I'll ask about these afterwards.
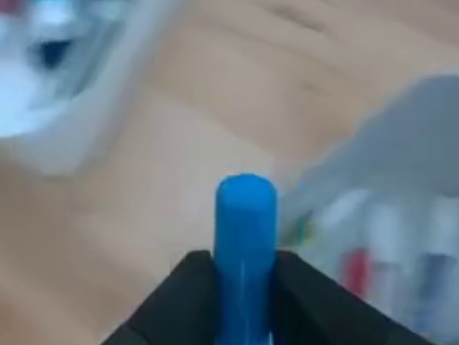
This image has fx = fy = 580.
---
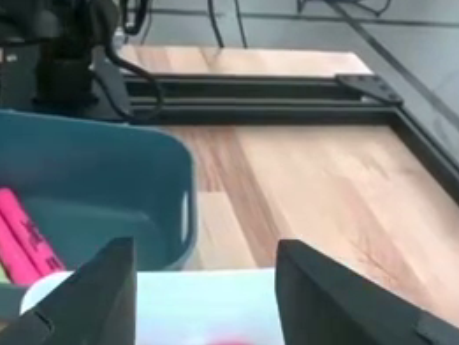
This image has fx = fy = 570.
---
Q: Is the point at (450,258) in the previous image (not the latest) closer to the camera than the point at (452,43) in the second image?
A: Yes.
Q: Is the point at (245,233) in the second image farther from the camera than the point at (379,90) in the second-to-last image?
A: Yes.
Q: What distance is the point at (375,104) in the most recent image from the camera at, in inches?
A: 26.3
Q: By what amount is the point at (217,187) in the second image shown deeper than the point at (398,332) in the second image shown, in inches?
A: 17.7
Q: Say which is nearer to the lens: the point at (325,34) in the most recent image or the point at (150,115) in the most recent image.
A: point at (150,115) in the most recent image
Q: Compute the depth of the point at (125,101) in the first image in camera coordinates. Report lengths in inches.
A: 13.0
